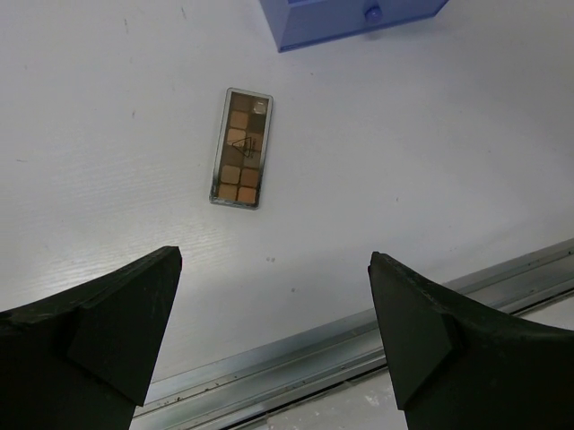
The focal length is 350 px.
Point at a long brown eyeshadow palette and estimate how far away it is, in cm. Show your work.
Position in the image: (242, 148)
Endpoints: (233, 206), (251, 92)
Span in the image = √((251 − 233)² + (206 − 92)²) = 115 px
Actual span ≈ 13.1 cm
Depth = focal length × actual span ÷ span in the image = 350 × 13.1 ÷ 115 = 39.9 cm
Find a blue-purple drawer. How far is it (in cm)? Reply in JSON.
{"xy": [300, 22], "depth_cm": 37.0}
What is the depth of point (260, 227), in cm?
37.7
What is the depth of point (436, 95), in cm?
43.9
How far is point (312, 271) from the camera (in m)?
0.381
